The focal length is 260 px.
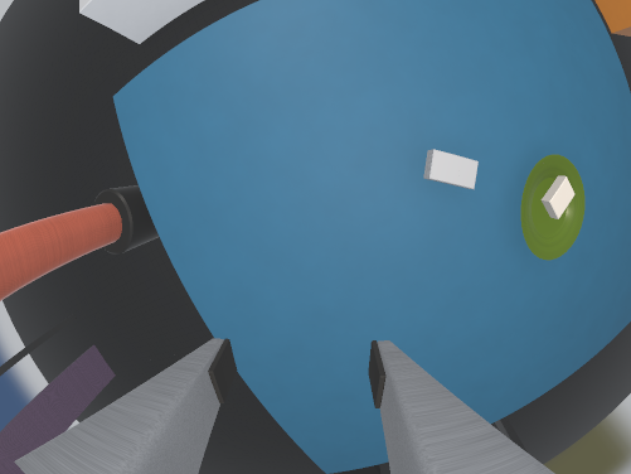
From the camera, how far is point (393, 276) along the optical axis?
0.29m

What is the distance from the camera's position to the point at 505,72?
222 millimetres

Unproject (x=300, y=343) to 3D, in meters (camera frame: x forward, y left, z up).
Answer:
(0.320, 0.020, -0.136)

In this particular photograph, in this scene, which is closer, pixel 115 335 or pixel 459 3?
pixel 459 3

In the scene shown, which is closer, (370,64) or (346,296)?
(370,64)

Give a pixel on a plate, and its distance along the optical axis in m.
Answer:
(537,217), 0.257 m

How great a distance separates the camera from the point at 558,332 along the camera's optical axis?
297 millimetres

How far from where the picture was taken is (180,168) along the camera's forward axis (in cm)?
27.8

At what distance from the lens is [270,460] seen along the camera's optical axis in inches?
63.60

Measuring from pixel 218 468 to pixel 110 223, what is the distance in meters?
2.78

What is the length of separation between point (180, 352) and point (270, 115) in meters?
1.59

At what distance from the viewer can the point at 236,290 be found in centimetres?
30.8

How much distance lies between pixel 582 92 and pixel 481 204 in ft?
0.93

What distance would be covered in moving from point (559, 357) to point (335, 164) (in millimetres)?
536

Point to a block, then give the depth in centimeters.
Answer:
[451,169], 24.0 centimeters

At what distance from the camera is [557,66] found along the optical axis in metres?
0.20

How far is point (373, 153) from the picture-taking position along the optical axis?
262 millimetres

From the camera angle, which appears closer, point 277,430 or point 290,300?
point 290,300

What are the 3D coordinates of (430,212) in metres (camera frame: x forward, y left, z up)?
(0.272, -0.126, 0.027)
